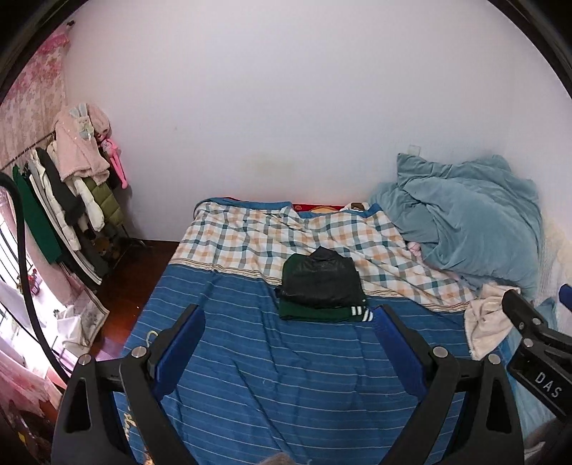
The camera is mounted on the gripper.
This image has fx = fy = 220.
Q: Grasp planning: width of the folded black jacket?
A: 309 millimeters
Q: The blue striped sheet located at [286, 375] or the checked blanket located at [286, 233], which one's closer?
A: the blue striped sheet
Q: Camera distance of the folded black jacket?
A: 797 millimeters
